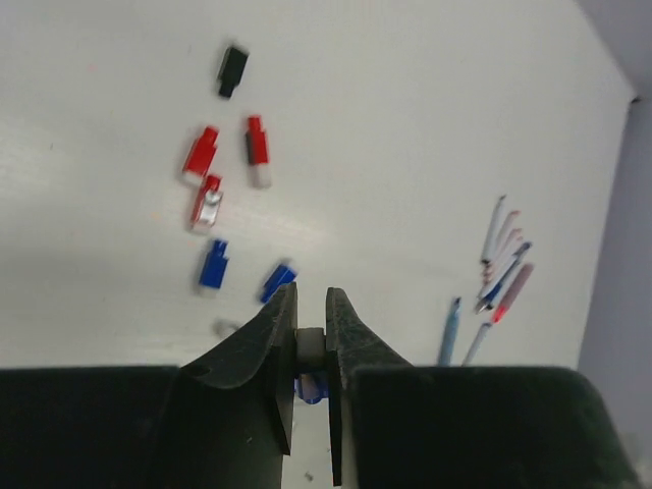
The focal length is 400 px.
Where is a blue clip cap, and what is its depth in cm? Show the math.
Location: (214, 270)
Opposite edges: (208, 286), (222, 240)
Size in pixels = √((222 - 208)² + (286 - 240)²) = 48 px
Physical size ≈ 3.2 cm
Distance from the camera = focal length · physical size / size in pixels = 400 · 3.2 / 48 = 26.7 cm
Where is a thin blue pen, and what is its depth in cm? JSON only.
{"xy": [453, 316], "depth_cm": 44.1}
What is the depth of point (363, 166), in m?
0.35
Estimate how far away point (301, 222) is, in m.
0.32
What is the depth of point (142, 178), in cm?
24.5
